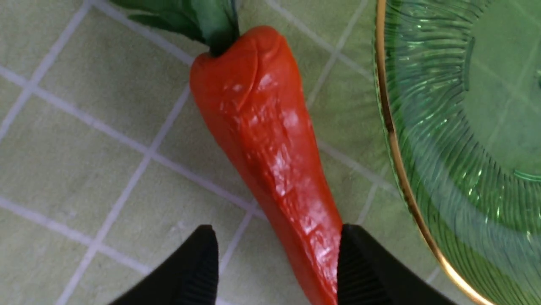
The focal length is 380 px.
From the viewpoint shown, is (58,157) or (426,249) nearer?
(58,157)

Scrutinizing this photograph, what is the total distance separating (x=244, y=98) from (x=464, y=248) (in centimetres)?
12.5

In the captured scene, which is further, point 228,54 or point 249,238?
point 249,238

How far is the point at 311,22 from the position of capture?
0.548ft

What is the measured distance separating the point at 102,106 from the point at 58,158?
0.025 m

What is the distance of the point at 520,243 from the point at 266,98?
0.519ft

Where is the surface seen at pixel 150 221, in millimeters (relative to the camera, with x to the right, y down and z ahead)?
(-47, 25, 147)

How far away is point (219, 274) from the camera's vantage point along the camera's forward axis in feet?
0.507

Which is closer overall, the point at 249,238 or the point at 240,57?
the point at 240,57

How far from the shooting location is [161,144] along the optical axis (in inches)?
5.86

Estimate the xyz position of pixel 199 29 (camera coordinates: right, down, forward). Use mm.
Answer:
(-25, -44, 132)

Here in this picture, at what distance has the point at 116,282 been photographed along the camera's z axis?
0.144 meters

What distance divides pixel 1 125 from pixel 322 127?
0.121 m

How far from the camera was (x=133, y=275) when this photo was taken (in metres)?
0.145

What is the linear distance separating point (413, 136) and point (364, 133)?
0.077ft

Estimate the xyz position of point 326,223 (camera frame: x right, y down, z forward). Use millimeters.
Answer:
(20, 25, 143)

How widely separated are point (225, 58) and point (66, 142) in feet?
0.217

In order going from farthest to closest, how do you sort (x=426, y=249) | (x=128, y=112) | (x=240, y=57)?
(x=426, y=249) > (x=128, y=112) > (x=240, y=57)

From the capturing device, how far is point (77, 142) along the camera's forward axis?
0.140 meters

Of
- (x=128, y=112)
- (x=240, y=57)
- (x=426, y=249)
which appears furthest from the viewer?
(x=426, y=249)

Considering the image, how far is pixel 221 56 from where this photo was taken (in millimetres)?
132

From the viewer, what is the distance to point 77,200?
0.460ft

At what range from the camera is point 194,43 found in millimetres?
152
